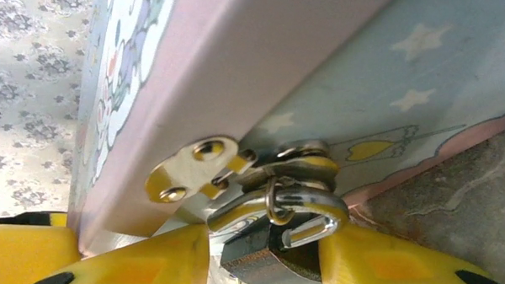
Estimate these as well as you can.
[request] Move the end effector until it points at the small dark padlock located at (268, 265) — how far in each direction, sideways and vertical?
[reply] 0.1cm to the right, 0.5cm down
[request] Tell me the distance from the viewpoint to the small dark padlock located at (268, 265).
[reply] 9.0cm
